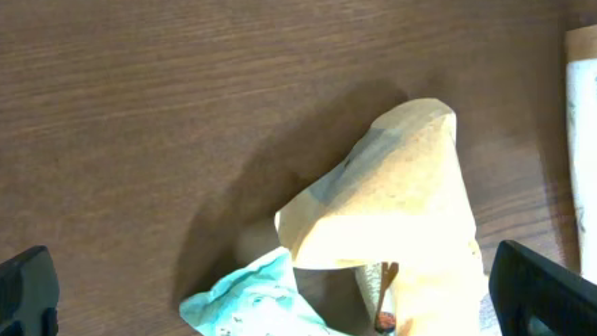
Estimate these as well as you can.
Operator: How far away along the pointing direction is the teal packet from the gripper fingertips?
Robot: 11.0 centimetres
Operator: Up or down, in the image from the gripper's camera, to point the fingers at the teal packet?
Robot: down
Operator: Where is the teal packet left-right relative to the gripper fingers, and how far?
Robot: 1.3 centimetres left
